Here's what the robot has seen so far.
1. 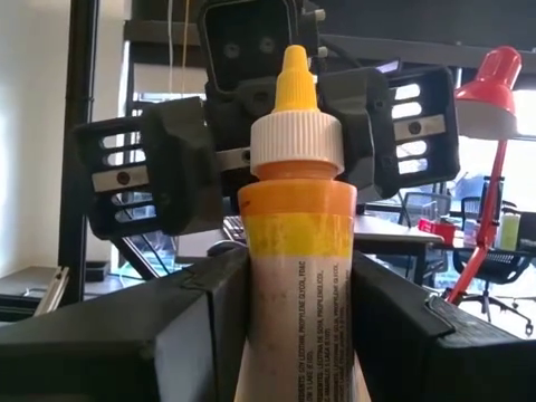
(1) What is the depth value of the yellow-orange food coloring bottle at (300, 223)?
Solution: It's about 0.3 feet away.
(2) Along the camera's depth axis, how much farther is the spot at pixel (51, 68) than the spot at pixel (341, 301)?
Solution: The spot at pixel (51, 68) sits 10.4 feet further back.
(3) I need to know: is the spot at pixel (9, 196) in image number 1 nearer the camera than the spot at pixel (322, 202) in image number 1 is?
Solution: no
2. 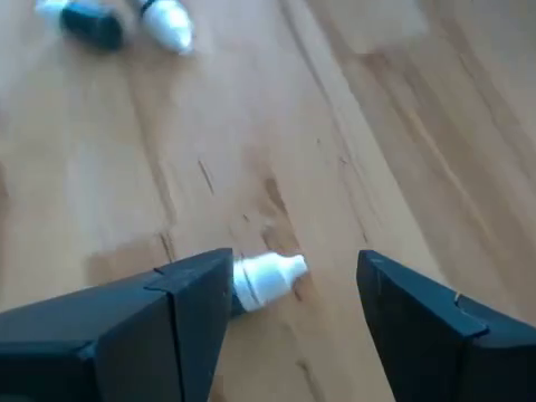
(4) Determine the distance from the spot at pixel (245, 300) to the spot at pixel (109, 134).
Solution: Just about 0.3 feet.
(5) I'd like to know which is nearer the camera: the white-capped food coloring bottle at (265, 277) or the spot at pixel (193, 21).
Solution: The closer one is the white-capped food coloring bottle at (265, 277).
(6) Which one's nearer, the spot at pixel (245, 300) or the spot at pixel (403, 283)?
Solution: The nearer one is the spot at pixel (403, 283).
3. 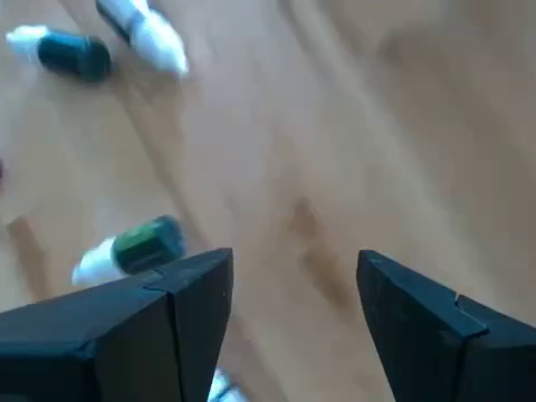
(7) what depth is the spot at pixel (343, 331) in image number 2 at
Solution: 0.4 feet.
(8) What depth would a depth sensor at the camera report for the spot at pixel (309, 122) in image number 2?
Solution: Its depth is about 0.5 feet.
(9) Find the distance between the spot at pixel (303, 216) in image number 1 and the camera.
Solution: Roughly 0.3 feet.
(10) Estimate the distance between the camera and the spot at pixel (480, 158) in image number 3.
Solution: Roughly 0.4 feet.
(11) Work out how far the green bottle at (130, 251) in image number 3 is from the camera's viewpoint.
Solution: 0.5 feet from the camera.
